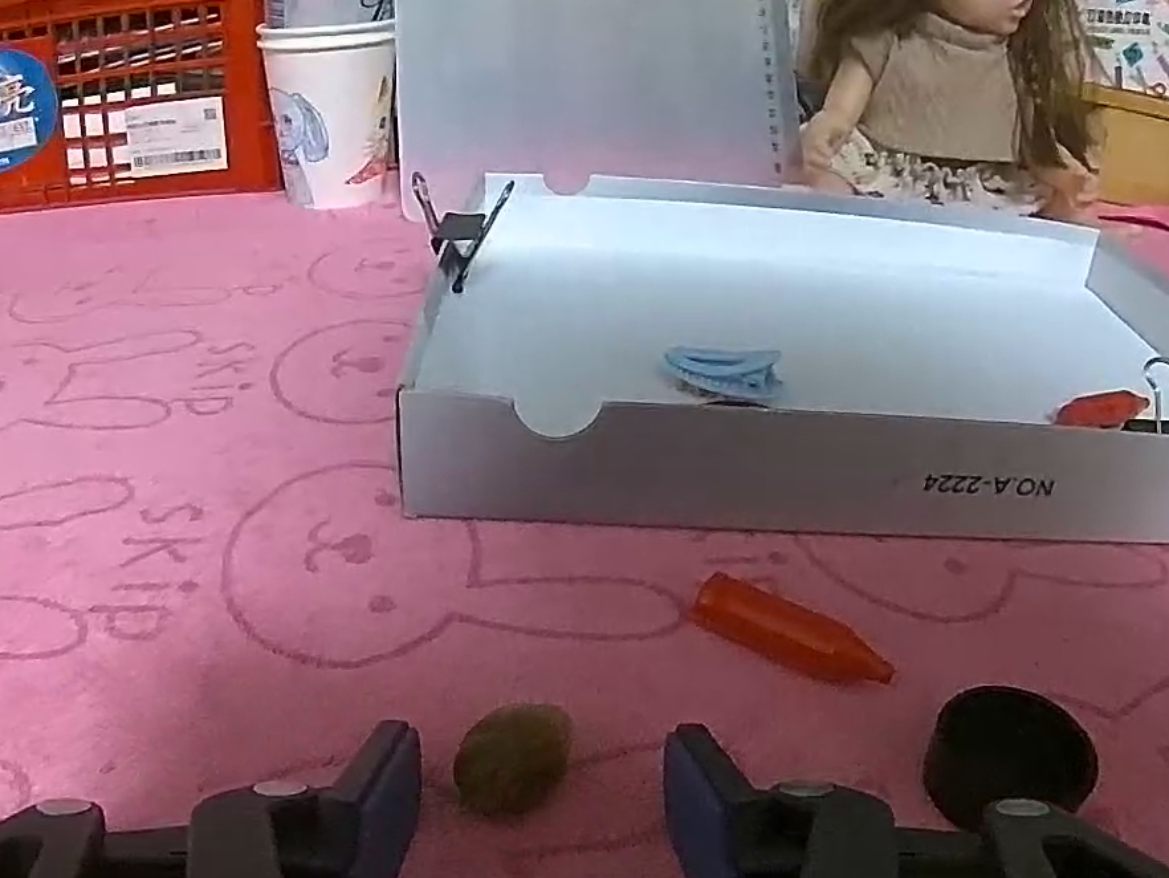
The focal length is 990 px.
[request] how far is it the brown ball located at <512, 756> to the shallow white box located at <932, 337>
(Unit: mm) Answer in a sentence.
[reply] In the real scene, the brown ball located at <512, 756> and the shallow white box located at <932, 337> are separated by 268 millimeters, point to point.
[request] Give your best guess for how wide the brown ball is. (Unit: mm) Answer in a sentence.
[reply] The true width of the brown ball is 20 millimeters.
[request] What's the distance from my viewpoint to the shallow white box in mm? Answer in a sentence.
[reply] The distance from the camera to the shallow white box is 358 millimeters.
